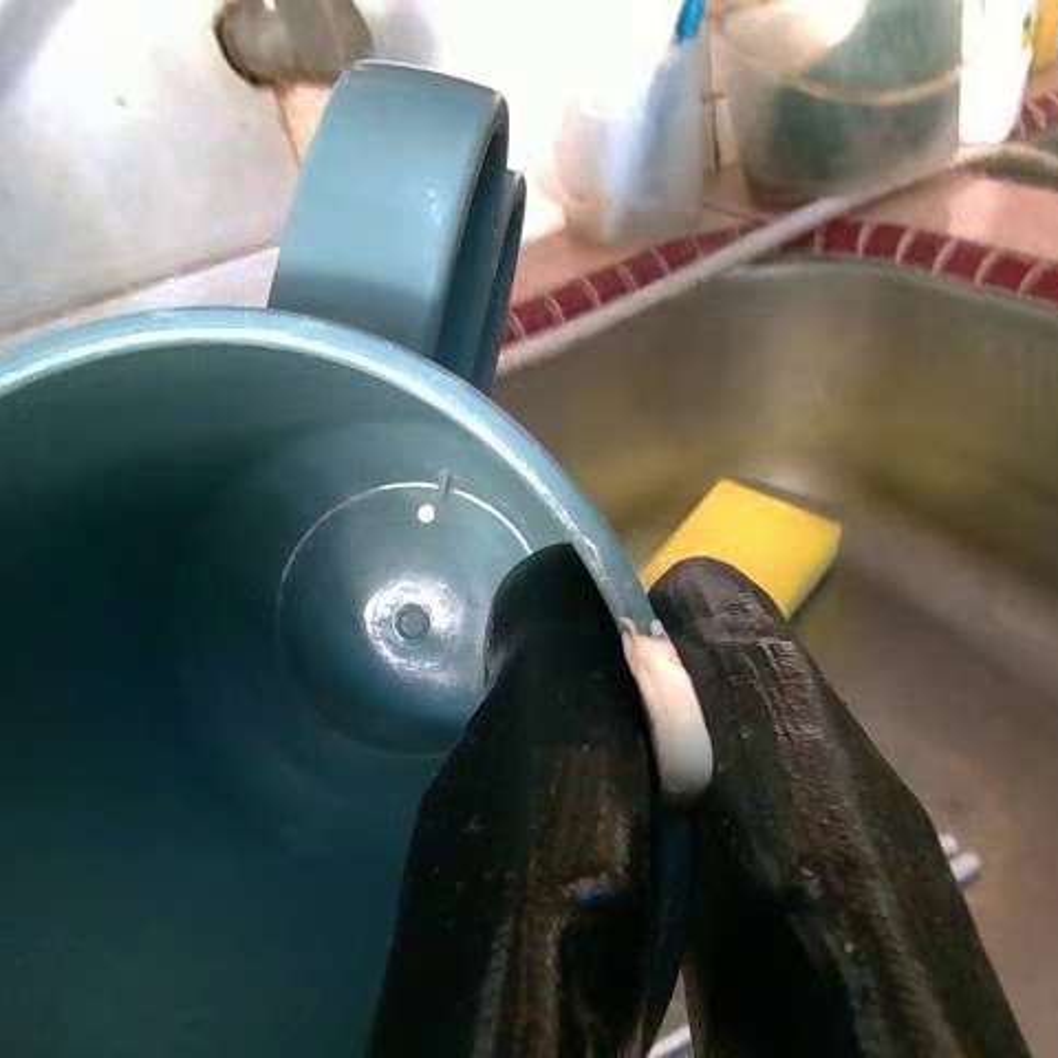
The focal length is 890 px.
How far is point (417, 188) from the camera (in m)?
0.090
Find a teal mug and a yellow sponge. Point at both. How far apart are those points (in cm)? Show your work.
Teal mug: pixel (181, 560), depth ≈ 12.6 cm
Yellow sponge: pixel (741, 527), depth ≈ 42.1 cm
Offset across the image ≈ 13.8 cm
Depth offset = 42.1 - 12.6 = 29.5 cm
Straight-line distance = sqrt(offset across the image^2 + depth offset^2) = sqrt(13.8^2 + 29.5^2) = 32.6 cm
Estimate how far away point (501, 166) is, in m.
0.107
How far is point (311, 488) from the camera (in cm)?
13.4
